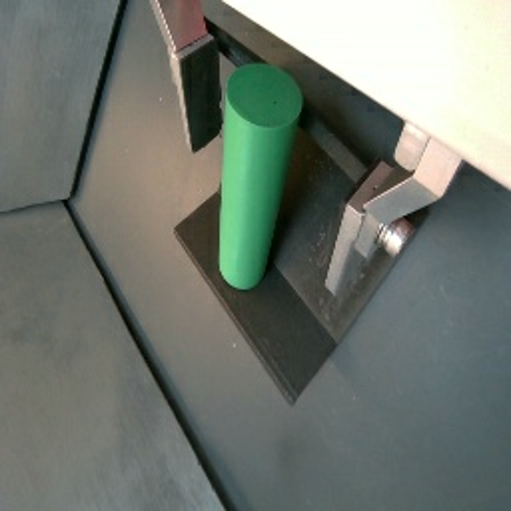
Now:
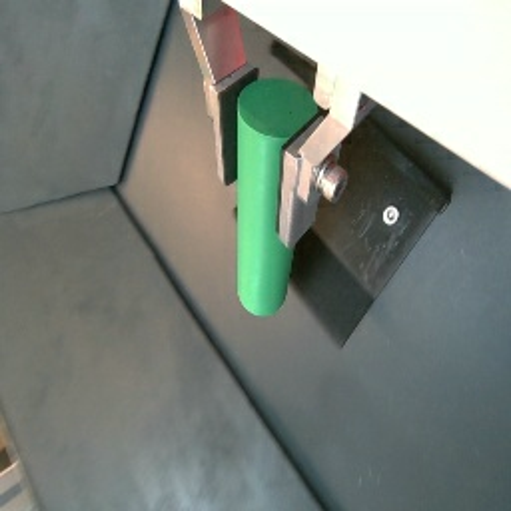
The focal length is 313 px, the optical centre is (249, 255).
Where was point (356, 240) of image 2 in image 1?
[315, 270]
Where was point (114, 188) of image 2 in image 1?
[66, 203]
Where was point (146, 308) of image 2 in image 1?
[88, 339]
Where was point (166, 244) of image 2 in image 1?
[117, 267]
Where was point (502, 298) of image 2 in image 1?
[492, 352]
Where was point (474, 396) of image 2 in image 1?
[460, 477]
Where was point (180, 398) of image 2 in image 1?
[117, 449]
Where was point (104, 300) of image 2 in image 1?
[42, 328]
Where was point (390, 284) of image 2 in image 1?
[356, 326]
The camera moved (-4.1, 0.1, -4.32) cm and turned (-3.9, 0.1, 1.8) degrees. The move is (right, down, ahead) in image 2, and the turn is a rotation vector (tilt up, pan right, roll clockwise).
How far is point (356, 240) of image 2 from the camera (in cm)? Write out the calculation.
In image 1: (315, 270)
Lens distortion: small
Without the rotation = (315, 270) rotated by (3.9, -0.1, -1.8) degrees = (314, 247)
Disparity in x = 314 - 356 = -42 px
Pixels from centre = 314 - 249 = 65 px
Depth = (focal length * move right - pixels from centre * move ahead) / disparity = (313 * (-4.1) - 65 * (-4.32)) / (-42) = (-1283.3 - (-280.8)) / (-42) = -1002.5 / (-42) = 23.9 cm
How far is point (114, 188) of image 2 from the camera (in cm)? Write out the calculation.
In image 1: (66, 203)
Lens distortion: small, but non-square pixels can throw off triangulation
Depth by eye ≈ 41.1 cm
